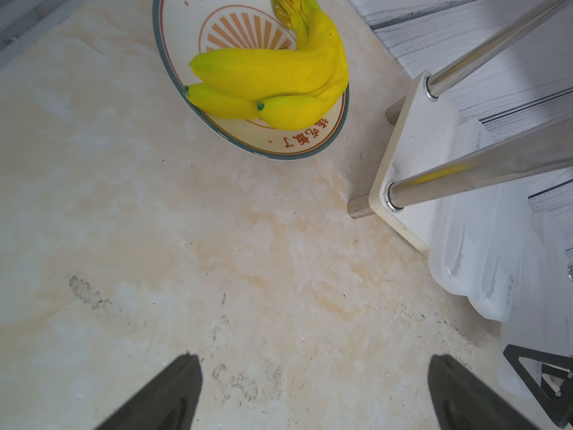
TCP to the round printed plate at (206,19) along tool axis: 9.0 in
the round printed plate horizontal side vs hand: left
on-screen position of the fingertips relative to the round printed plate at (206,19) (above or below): below
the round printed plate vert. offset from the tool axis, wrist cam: up 5.6 in
